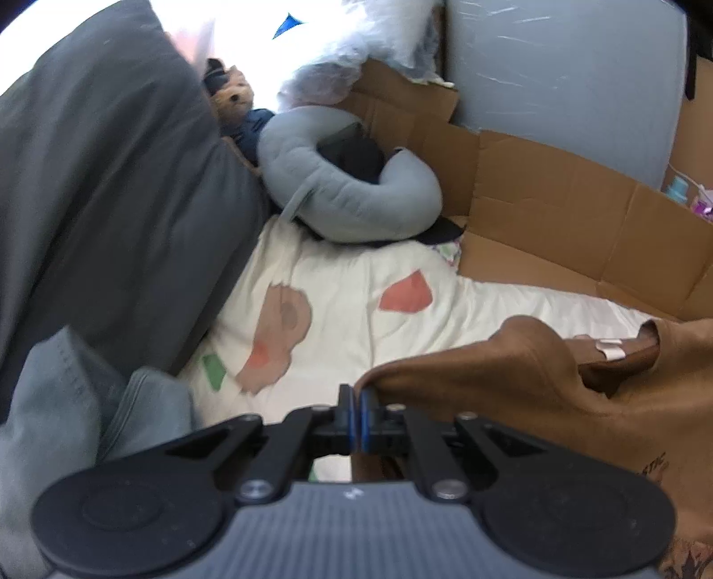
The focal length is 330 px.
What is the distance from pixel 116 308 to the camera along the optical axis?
265 millimetres

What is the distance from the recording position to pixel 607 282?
19.75 inches

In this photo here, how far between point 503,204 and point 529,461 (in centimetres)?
57.9

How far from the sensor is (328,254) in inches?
16.99

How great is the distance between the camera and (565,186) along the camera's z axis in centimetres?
45.2

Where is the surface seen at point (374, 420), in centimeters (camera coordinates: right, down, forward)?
(0.5, 3.6, 10.2)

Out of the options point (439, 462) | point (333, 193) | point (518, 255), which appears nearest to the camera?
point (439, 462)

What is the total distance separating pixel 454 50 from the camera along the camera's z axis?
16.04 inches

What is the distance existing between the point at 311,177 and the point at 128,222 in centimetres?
21.7

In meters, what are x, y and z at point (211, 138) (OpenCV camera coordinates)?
(-0.191, -0.223, 0.347)

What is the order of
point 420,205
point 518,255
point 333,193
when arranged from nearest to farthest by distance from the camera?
point 333,193
point 420,205
point 518,255

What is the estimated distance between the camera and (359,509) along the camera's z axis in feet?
0.17

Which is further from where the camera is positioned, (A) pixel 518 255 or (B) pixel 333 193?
(A) pixel 518 255

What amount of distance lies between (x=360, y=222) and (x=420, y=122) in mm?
251

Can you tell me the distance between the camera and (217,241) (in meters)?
0.35

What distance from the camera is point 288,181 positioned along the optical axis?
370 mm

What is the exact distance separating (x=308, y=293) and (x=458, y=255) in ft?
0.91

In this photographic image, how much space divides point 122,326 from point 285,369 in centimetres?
19.5

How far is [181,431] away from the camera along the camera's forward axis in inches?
9.84

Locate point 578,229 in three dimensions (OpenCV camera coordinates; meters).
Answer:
(0.400, -0.150, 0.483)

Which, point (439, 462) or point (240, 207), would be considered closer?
point (439, 462)

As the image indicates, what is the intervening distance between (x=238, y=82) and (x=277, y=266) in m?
0.31

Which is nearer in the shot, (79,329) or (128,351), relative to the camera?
(79,329)
